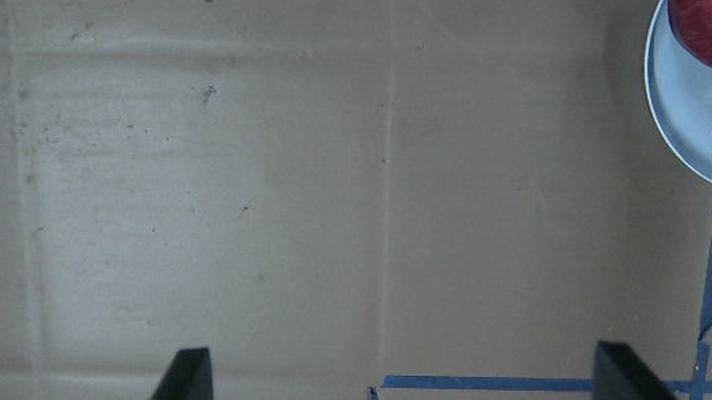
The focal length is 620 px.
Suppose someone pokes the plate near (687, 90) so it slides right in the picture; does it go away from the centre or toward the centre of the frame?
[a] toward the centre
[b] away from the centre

b

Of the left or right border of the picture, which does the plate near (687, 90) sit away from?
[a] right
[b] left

b

